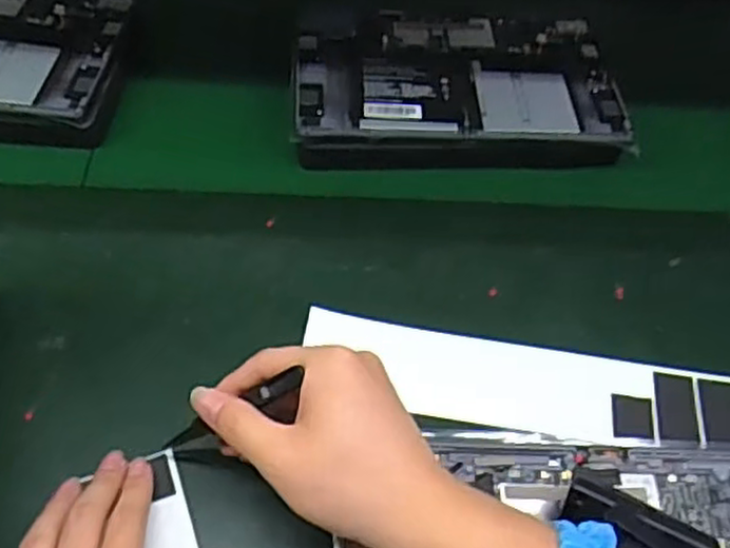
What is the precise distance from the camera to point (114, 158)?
559 mm

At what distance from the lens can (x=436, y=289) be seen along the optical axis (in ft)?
1.623

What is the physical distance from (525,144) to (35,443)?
385mm

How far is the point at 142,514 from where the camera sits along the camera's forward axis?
0.379 metres

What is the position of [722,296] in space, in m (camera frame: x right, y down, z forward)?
(0.237, 0.015, 0.501)

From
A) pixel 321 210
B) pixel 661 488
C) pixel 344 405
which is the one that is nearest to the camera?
pixel 344 405

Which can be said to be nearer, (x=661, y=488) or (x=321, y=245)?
(x=661, y=488)

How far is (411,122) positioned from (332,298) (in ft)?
0.528

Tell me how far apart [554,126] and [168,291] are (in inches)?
12.09

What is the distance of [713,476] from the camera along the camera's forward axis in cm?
40.5

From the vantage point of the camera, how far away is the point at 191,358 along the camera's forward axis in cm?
45.6

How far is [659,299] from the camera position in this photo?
50.0cm

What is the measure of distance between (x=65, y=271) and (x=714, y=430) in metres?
0.408

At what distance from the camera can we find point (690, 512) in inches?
15.50

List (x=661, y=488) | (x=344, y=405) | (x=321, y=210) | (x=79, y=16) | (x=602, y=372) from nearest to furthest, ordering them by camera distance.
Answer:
(x=344, y=405)
(x=661, y=488)
(x=602, y=372)
(x=321, y=210)
(x=79, y=16)

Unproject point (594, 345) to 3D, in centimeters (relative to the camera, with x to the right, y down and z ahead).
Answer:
(14.6, 4.5, 47.9)

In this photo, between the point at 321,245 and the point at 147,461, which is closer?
the point at 147,461

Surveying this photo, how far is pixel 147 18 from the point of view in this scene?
2.096 ft

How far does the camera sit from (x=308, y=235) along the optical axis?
51.1cm

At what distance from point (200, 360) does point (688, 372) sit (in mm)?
299

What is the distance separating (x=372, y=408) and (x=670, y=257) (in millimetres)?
287

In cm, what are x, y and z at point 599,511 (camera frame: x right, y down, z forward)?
(10.8, 11.0, 34.8)

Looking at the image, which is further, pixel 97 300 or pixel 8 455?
pixel 97 300
